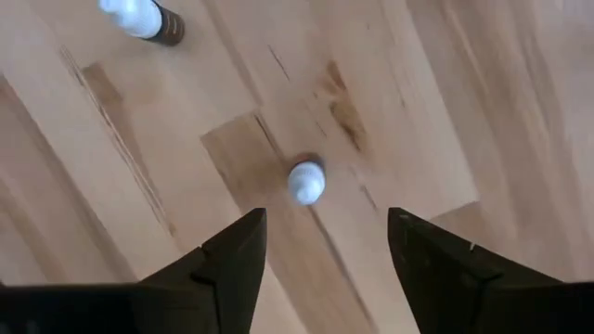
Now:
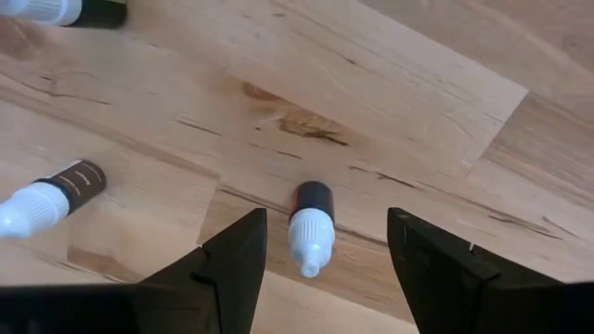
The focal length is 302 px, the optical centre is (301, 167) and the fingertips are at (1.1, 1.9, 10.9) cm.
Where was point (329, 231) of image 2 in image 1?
[321, 188]
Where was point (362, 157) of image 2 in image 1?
[361, 165]
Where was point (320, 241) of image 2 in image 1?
[315, 188]
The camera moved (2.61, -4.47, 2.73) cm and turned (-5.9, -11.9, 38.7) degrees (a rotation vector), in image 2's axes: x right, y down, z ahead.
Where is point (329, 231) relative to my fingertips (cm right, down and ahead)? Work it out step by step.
In image 1: (321, 188)
Lens distortion: small
Corrected for the turn = (321, 188) rotated by (5.9, 11.9, -38.7) degrees = (380, 121)
Shift in y = 121 - 231 = -110 px
Pixels from centre = 121 - 167 = -46 px
Depth = (focal length * move down - pixels from centre * move ahead) / shift = (302 * (-4.47) - (-46) * 2.73) / (-110) = (-1349.94 - (-125.58)) / (-110) = -1224.36 / (-110) = 11.1 cm
Right of the camera = (x - centre x) * depth / focal length = (329 - 301) * 11.1 / 302 = 1.0 cm
Down from the camera = (y - centre y) * depth / focal length = (231 - 167) * 11.1 / 302 = 2.4 cm
Offset = (right, down, depth) - fingertips = (1.0, 2.4, 11.1) - (1.1, 1.9, 10.9) = (-0.1, 0.5, 0.2) cm
Between the fingers? yes
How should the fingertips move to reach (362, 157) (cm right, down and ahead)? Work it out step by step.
In image 1: (361, 165)
Lens distortion: small
Corrected for the turn = (361, 165) rotated by (5.9, 11.9, -38.7) degrees = (400, 73)
Shift in y = 73 - 157 = -84 px
Pixels from centre = 73 - 167 = -94 px
Depth = (focal length * move down - pixels from centre * move ahead) / shift = (302 * (-4.47) - (-94) * 2.73) / (-84) = (-1349.94 - (-256.62)) / (-84) = -1093.32 / (-84) = 13.0 cm
Right of the camera = (x - centre x) * depth / focal length = (362 - 301) * 13.0 / 302 = 2.6 cm
Down from the camera = (y - centre y) * depth / focal length = (157 - 167) * 13.0 / 302 = -0.4 cm
Offset = (right, down, depth) - fingertips = (2.6, -0.4, 13.0) - (1.1, 1.9, 10.9) = (1.5, -2.3, 2.1) cm
Between the fingers? no
